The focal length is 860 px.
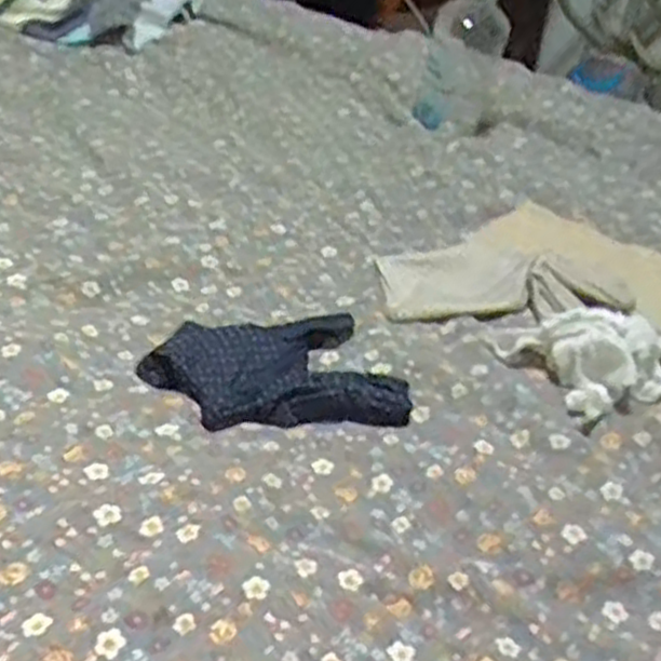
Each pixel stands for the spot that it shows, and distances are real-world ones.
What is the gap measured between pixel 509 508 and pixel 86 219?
0.41m

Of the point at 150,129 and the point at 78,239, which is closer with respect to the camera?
the point at 78,239

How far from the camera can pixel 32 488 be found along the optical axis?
45.1 centimetres

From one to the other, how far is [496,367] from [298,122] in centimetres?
44.2

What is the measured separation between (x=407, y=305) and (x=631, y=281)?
0.576 feet

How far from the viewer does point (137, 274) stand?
64.2 cm

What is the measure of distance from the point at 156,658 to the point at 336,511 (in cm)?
12.9

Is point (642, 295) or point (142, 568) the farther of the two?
point (642, 295)

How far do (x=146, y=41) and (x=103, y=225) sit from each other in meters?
0.48

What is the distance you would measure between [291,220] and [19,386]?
29.4 centimetres

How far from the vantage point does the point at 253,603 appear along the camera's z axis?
406 millimetres

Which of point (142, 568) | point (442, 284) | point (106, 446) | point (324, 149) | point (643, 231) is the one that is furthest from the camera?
point (324, 149)

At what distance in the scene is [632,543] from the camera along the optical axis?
1.546 feet

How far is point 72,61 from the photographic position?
992 millimetres

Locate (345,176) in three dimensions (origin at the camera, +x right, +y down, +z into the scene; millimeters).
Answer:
(14, -146, 811)

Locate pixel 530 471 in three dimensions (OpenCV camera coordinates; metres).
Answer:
(0.117, 0.082, 0.506)

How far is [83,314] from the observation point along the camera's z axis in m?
0.59

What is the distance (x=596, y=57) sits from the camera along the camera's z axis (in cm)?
191.1

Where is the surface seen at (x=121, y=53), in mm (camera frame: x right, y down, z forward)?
(-250, -331, 1010)

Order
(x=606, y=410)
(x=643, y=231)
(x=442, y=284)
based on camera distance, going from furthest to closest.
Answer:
(x=643, y=231)
(x=442, y=284)
(x=606, y=410)

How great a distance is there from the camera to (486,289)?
0.65 metres

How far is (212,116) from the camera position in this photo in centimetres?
91.0

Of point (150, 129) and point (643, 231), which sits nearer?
point (643, 231)
